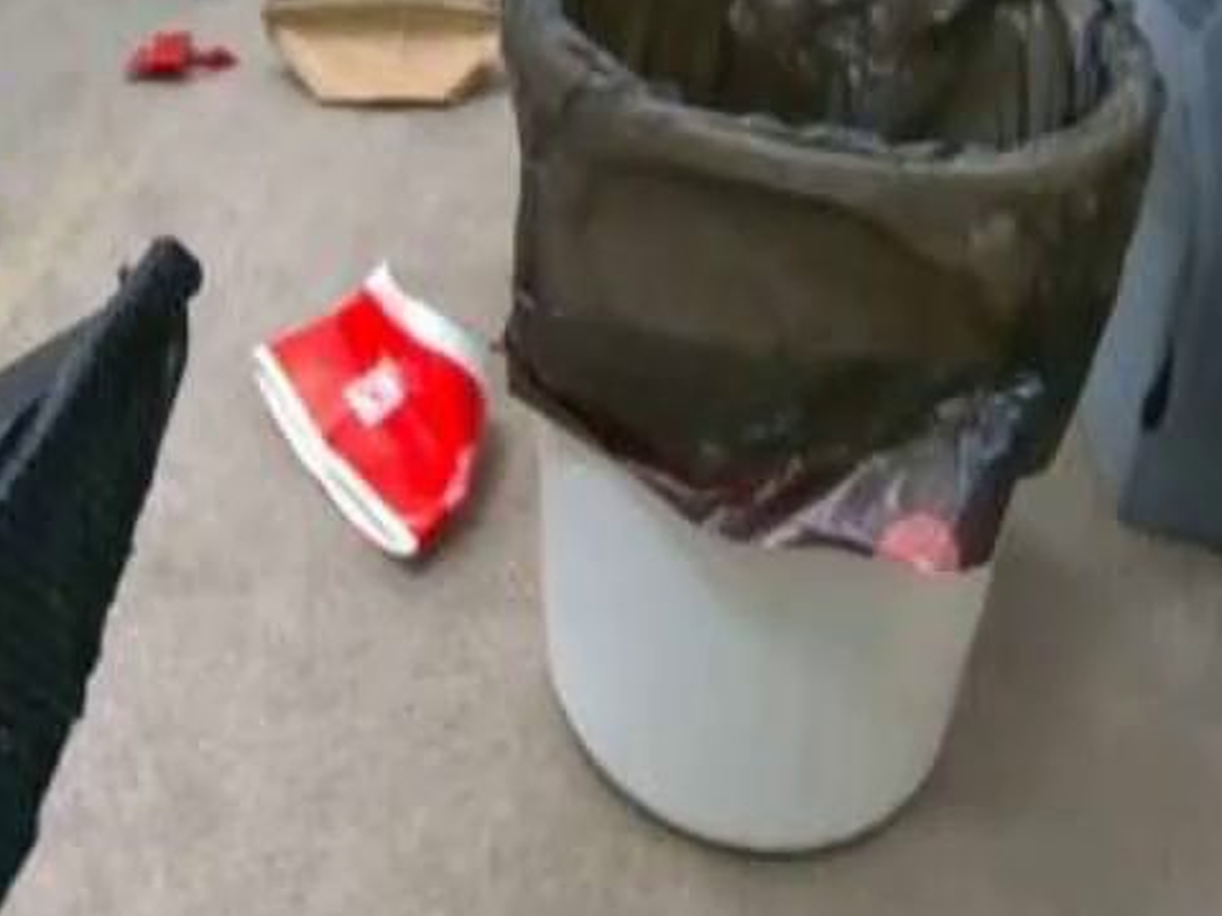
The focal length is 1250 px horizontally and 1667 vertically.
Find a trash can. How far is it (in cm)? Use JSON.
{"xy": [835, 149], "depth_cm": 38.3}
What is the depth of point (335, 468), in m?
0.657
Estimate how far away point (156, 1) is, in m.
1.144
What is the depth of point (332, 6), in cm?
103.9
